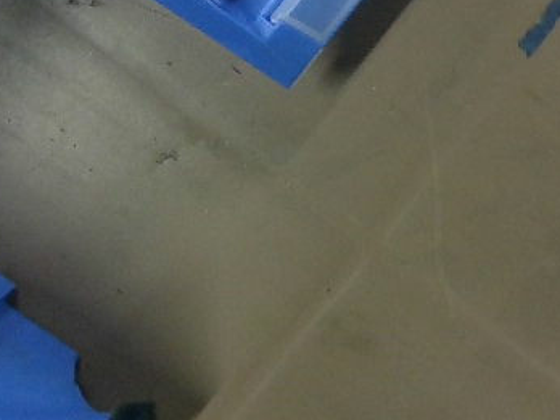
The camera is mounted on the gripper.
In this picture, how far from the camera is the spot at pixel <185, 395>? 44.7 cm
At what distance from the camera does the spot at pixel <374, 47> appear? 39.2 cm
Could you estimate how far the spot at pixel <329, 176> is from the camera? 41.0 cm
What's the depth of the spot at pixel <348, 224> in this frame? 41.6 cm
what depth is the spot at pixel <137, 182> at 41.8 cm
